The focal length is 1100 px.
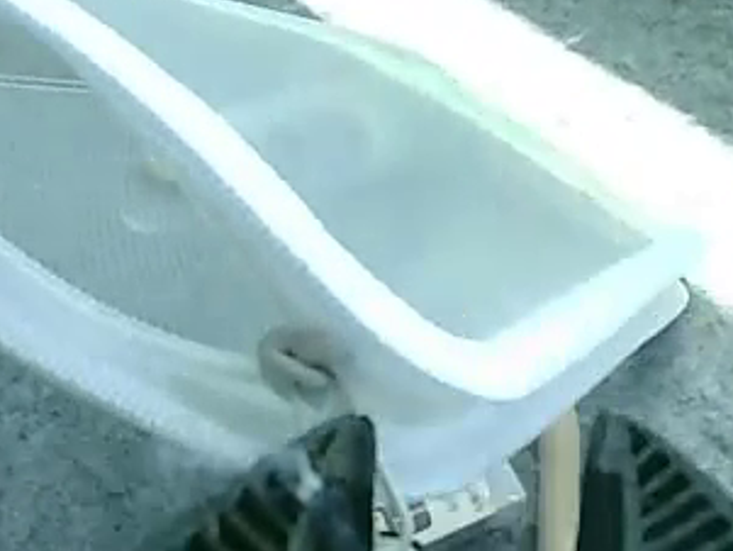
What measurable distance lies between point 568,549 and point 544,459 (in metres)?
0.024

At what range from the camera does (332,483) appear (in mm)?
114

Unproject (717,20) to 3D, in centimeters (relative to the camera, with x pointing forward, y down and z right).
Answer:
(36.4, -8.7, 11.9)

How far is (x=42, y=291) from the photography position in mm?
154

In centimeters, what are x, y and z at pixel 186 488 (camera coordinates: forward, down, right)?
(28.4, 5.4, -4.5)

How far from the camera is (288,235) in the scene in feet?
0.437

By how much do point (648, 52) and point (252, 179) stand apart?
0.253m

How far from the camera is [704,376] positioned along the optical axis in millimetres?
296

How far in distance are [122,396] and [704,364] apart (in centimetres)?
19.4

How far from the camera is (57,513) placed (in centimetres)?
28.2

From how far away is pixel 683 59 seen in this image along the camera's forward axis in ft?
1.163

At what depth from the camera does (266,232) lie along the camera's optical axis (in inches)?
5.29

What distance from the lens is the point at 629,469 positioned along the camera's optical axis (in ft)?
0.379

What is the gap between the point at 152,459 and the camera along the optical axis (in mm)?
288

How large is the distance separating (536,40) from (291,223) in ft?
0.807

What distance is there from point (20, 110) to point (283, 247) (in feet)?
0.215

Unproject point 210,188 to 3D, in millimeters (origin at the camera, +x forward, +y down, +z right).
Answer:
(138, -11, -19)
